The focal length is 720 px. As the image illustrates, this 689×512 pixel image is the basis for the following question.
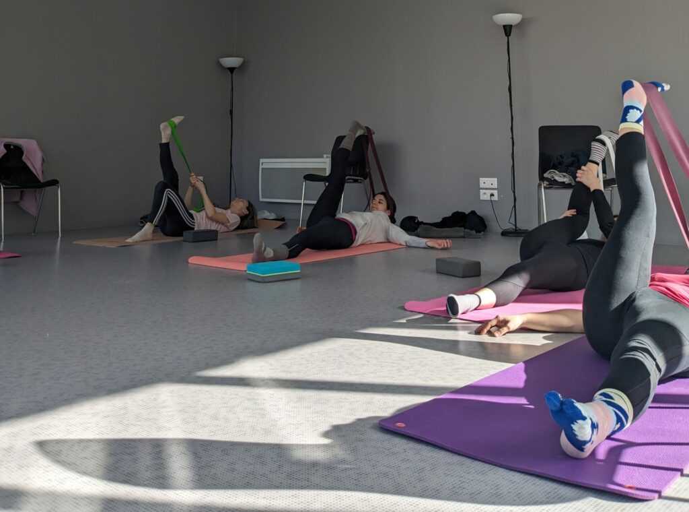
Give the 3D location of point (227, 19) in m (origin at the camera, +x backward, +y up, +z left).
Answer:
(-8.62, 2.82, 1.41)

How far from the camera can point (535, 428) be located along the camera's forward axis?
1775mm

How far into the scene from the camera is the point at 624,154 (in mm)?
2051

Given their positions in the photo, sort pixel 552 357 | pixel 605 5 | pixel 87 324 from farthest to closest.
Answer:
pixel 605 5, pixel 87 324, pixel 552 357

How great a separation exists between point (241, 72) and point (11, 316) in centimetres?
611

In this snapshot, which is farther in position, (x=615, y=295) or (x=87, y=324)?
(x=87, y=324)

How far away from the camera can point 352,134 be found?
6062 mm

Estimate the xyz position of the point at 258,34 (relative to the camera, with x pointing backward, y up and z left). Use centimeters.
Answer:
(-855, 263, 103)

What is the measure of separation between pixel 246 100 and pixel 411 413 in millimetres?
7319

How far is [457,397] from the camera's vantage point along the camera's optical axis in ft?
6.66

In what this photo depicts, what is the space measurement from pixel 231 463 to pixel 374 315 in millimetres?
1669

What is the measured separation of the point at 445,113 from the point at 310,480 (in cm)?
595

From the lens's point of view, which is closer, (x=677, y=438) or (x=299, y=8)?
(x=677, y=438)

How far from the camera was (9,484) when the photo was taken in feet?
5.02

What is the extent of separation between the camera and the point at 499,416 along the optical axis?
6.13 feet

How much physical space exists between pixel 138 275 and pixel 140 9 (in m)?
4.37

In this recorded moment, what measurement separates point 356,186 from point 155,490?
21.1 ft

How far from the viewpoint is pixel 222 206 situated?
8664 mm

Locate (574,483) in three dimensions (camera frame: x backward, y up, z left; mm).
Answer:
(-1502, -474, -479)

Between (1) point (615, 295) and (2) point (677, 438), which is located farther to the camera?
(1) point (615, 295)

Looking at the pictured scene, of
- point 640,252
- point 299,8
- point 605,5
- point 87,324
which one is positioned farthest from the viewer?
point 299,8

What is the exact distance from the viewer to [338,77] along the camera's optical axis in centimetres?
788

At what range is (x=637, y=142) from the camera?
204 centimetres
